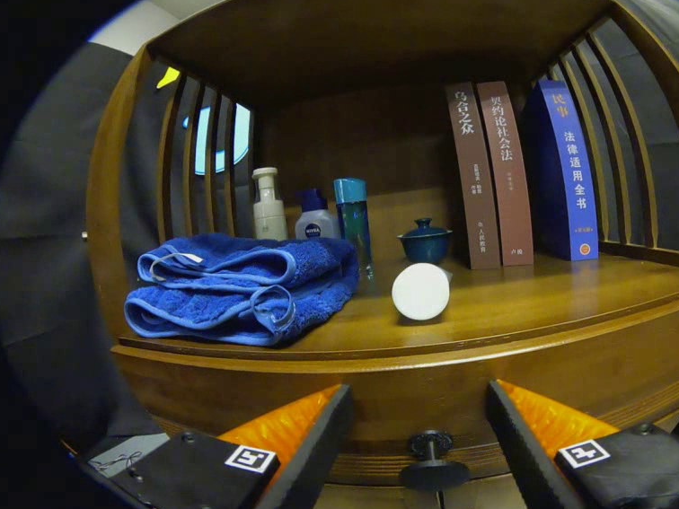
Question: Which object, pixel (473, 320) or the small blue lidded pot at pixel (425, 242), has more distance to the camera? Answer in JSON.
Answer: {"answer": "small blue lidded pot at pixel (425, 242)"}

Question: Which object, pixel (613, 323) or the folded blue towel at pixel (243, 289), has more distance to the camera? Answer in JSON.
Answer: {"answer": "folded blue towel at pixel (243, 289)"}

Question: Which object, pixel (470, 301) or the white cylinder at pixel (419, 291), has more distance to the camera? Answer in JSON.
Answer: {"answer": "pixel (470, 301)"}

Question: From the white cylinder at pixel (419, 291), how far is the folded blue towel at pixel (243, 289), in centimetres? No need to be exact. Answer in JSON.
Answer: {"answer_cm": 11}

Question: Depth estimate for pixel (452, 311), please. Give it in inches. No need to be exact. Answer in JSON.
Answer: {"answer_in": 7}

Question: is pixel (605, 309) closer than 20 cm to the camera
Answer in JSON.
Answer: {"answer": true}

